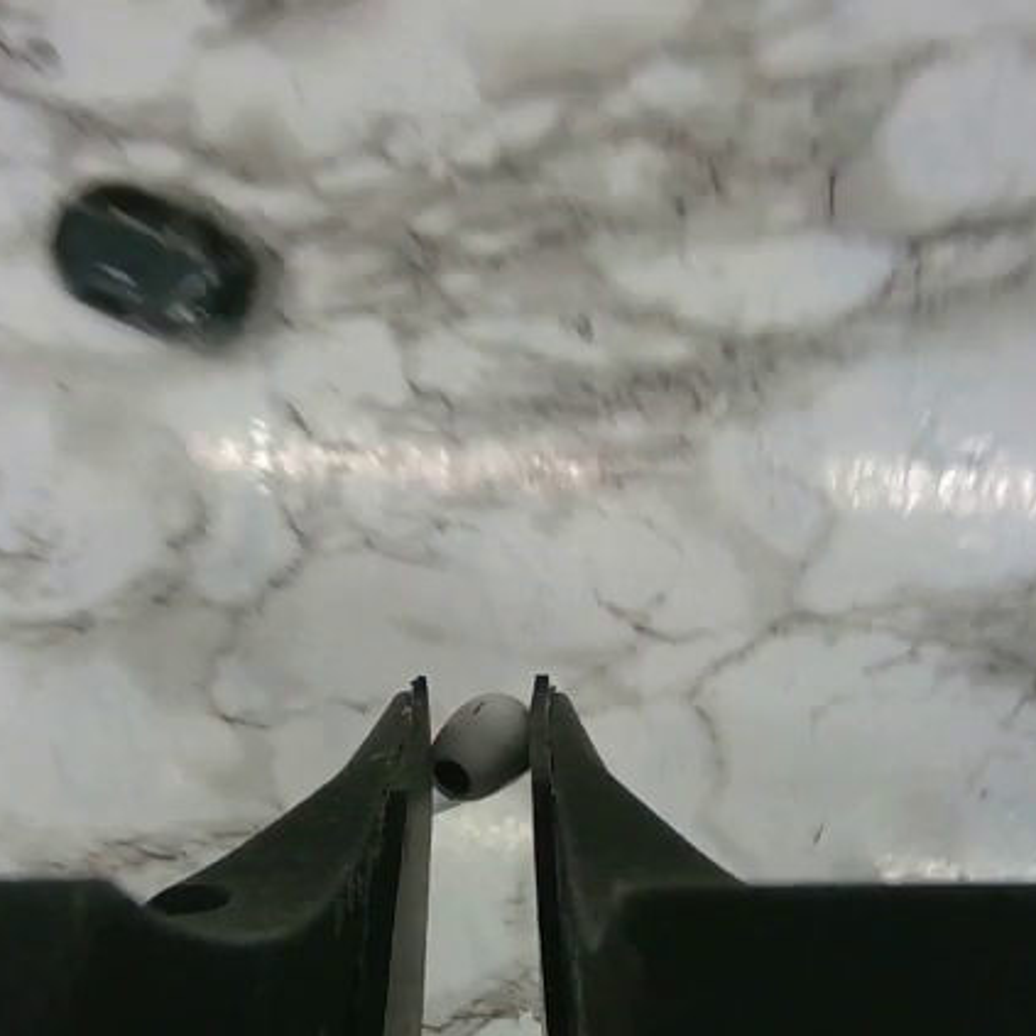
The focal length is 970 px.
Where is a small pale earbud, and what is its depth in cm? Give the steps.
Location: (478, 748)
Opposite edges: (481, 696), (481, 799)
Span in pixels = 799 − 696 = 103 px
Physical span ≈ 1.6 cm
Depth = focal length × physical span ÷ span in pixels = 970 × 1.6 ÷ 103 = 15.1 cm
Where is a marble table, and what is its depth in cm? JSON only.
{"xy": [912, 295], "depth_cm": 25.9}
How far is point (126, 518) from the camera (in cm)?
30.7
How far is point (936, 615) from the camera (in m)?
0.259
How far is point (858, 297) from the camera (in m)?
0.262
